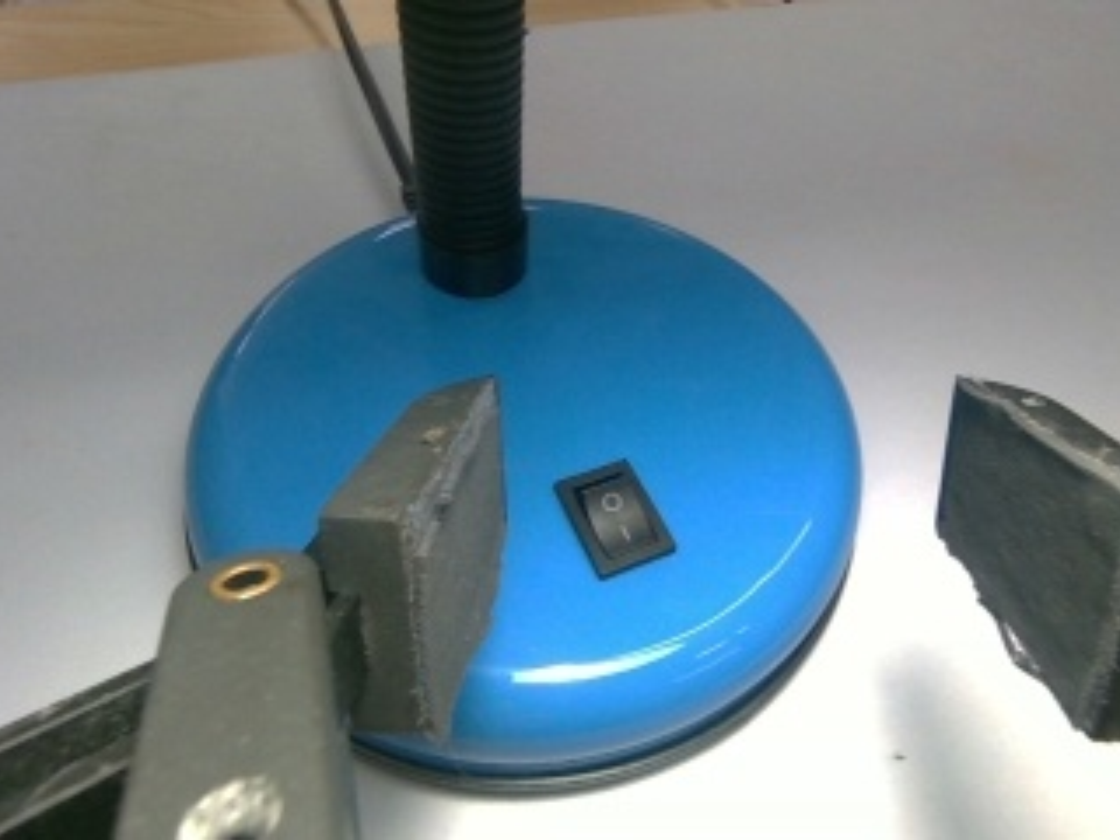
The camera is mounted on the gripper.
<question>Does the width of the black rocker switch at (617, 526) exceed 34 mm? Yes or no?</question>
<answer>No.</answer>
<question>At what distance from the camera does the black rocker switch at (617, 526) appear? A rough figure will do. Reply in plain English.</question>
<answer>Maybe 135 mm.</answer>
